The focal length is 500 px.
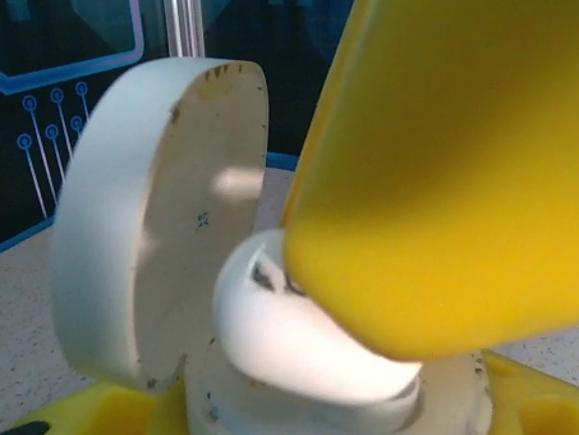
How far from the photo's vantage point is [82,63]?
621mm

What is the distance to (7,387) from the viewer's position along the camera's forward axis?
368 millimetres

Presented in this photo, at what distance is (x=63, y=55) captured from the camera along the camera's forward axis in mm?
596

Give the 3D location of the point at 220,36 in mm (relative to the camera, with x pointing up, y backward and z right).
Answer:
(271, -744, -103)

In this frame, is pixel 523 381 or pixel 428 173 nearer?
pixel 428 173

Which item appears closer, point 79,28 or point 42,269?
point 42,269

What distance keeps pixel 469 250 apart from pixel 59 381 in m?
0.397

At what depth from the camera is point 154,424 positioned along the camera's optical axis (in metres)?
0.063

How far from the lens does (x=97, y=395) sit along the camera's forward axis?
6.9cm

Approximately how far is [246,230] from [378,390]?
0.166ft

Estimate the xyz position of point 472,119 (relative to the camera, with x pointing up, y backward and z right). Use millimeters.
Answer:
(5, -27, 10)

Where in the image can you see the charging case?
(155, 247)

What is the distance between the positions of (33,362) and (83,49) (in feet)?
1.292

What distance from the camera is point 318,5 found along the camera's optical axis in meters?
0.660

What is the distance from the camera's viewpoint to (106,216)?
0.151 ft

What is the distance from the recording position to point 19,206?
584mm

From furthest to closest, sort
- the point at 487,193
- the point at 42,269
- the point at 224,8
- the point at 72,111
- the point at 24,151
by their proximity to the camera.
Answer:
the point at 224,8
the point at 72,111
the point at 24,151
the point at 42,269
the point at 487,193

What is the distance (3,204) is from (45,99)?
0.414ft
